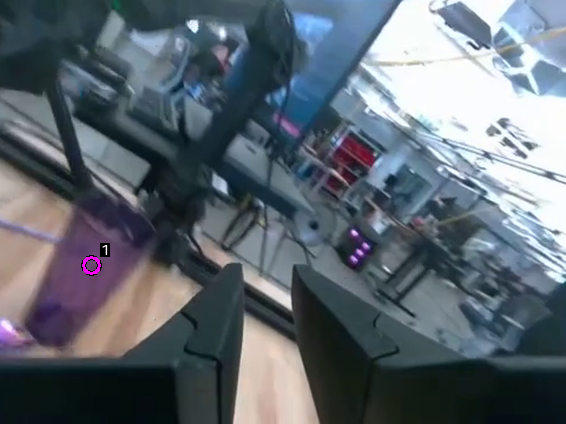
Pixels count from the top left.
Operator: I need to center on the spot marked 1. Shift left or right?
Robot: For the spot marked 1, it's left.
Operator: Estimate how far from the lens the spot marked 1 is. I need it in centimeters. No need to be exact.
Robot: Its depth is about 35 centimetres.
